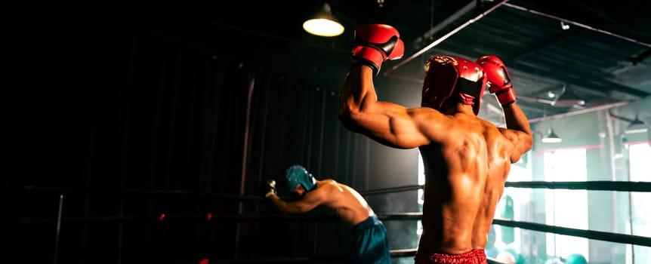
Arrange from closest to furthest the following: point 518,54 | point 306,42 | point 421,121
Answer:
point 421,121
point 306,42
point 518,54

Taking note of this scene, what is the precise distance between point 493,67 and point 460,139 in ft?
2.09

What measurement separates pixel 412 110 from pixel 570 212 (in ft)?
35.2

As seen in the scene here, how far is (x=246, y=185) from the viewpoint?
5004 millimetres

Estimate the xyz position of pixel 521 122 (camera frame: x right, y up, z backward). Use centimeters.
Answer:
(93, 4, -174)

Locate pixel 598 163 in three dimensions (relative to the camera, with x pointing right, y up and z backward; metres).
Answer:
(6.36, -0.73, -8.55)

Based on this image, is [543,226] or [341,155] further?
[341,155]

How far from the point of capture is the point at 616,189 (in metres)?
1.69

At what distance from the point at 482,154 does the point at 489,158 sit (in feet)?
0.22

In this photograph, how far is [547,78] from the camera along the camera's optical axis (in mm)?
7871

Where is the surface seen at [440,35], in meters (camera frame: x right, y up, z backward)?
(1.43, 1.21, -4.57)

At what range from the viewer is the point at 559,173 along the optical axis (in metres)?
10.1

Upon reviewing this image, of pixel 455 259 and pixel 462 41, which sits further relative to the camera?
pixel 462 41

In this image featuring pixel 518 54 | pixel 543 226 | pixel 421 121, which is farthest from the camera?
pixel 518 54

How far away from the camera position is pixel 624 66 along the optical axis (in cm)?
700

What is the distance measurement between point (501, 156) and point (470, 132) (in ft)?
0.75

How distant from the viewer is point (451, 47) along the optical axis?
6293mm

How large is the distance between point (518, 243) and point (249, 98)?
9601 mm

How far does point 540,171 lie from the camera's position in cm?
1058

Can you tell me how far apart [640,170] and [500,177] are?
28.2 ft

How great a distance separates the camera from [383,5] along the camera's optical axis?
4.88 m

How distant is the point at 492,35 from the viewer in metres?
5.81
